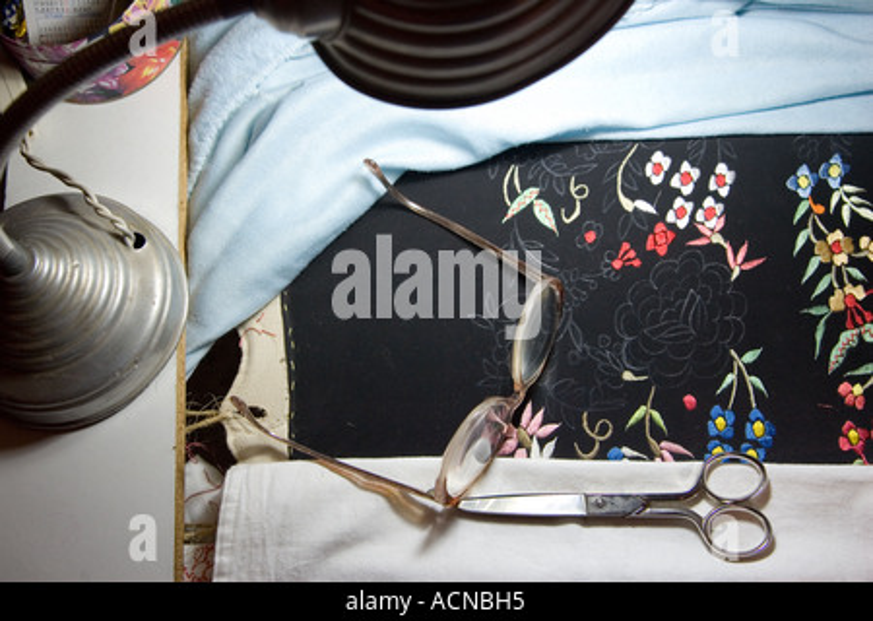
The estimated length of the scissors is 166 mm.
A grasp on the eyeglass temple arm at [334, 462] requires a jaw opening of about 7 mm.
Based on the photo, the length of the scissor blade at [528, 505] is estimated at 67 mm.
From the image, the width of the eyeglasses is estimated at 140 mm.
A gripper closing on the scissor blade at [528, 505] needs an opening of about 12 mm.
